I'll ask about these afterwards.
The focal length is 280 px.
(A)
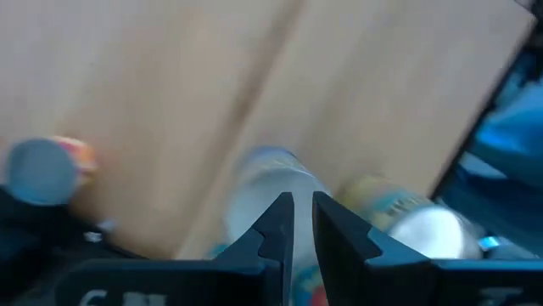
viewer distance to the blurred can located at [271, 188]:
6 inches
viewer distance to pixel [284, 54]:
10 inches
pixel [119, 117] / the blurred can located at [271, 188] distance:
8 inches
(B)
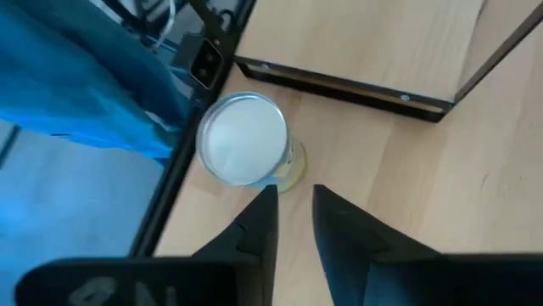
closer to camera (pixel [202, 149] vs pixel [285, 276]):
pixel [202, 149]
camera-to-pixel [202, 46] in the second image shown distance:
11 inches
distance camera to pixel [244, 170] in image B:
7 inches
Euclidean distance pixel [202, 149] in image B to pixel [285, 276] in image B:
6 inches
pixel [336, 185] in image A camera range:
10 inches
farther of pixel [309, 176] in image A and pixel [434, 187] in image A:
pixel [434, 187] in image A
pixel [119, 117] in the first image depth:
11 inches
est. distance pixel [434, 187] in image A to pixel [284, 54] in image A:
8 inches
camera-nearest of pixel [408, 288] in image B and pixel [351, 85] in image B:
pixel [408, 288] in image B
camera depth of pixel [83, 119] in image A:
11 inches
